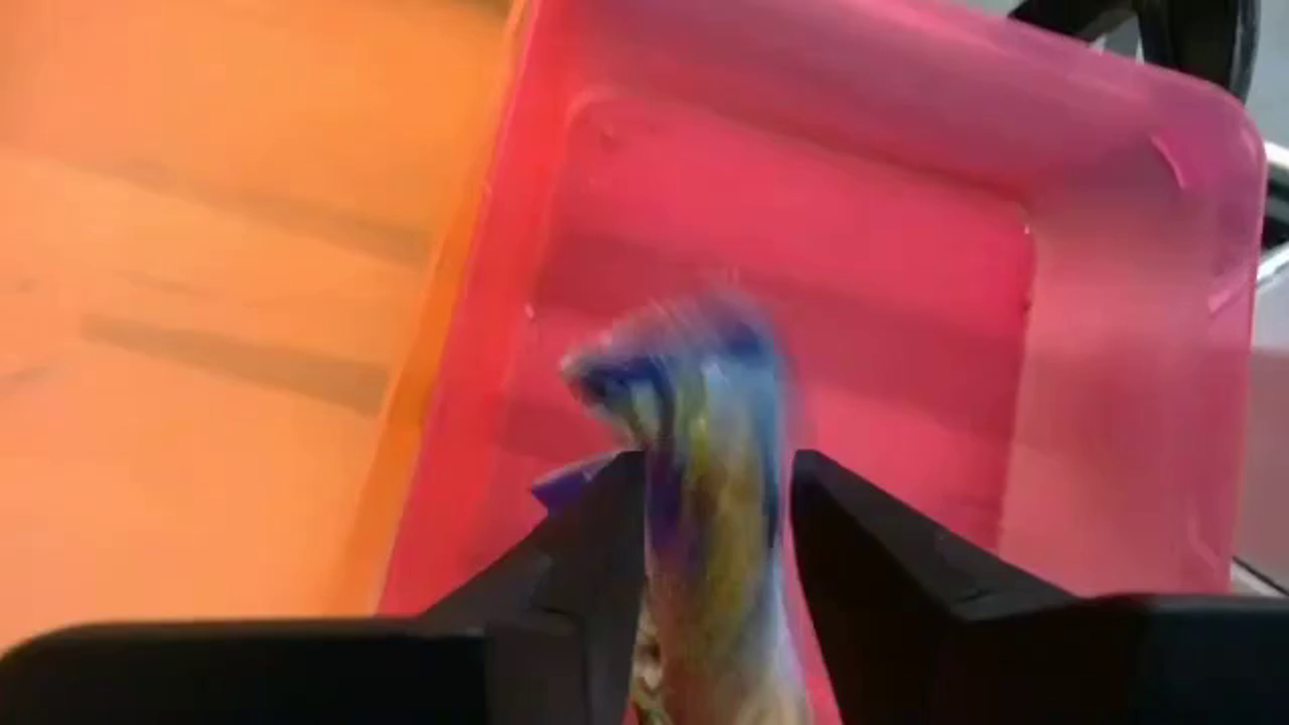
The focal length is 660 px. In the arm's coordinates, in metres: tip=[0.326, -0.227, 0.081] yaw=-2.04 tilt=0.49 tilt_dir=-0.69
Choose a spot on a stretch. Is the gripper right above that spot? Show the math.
Stretch: at (705, 540)
Going straight down, the gripper lands at: (715, 473)
Error right in the image: about -0.001 m
Error up in the image: about -0.011 m
Image right, in the arm's axes = (cos(yaw), sin(yaw)) = (cos(-2.04), sin(-2.04)) = (-0.452, -0.892)
Image up, in the arm's axes = (-sin(yaw), cos(yaw)) = (0.892, -0.452)
Move = error right * image right + error up * image up = -0.001 * (-0.452, -0.892) + (-0.011) * (0.892, -0.452) = (-0.009, 0.006) m
New position = tip + move = (0.326, -0.227) + (-0.009, 0.006) = (0.317, -0.221) m
Length of the move = sqrt((-0.009)^2 + 0.006^2) = 0.011 m
Lined up (within 0.02 m)? 0.011 < 0.02, so yes
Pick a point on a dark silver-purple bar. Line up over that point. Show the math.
Dark silver-purple bar: at (701, 413)
Going straight down, the gripper lands at: (715, 473)
Error right in the image: about -0.002 m
Error up in the image: about 0.010 m
Image right, in the arm's axes = (cos(yaw), sin(yaw)) = (cos(-2.04), sin(-2.04)) = (-0.452, -0.892)
Image up, in the arm's axes = (-sin(yaw), cos(yaw)) = (0.892, -0.452)
Move = error right * image right + error up * image up = -0.002 * (-0.452, -0.892) + 0.010 * (0.892, -0.452) = (0.010, -0.003) m
New position = tip + move = (0.326, -0.227) + (0.010, -0.003) = (0.336, -0.230) m
Length of the move = sqrt(0.010^2 + (-0.003)^2) = 0.010 m
Lined up to begin with (within 0.02 m)? 0.010 < 0.02, so yes
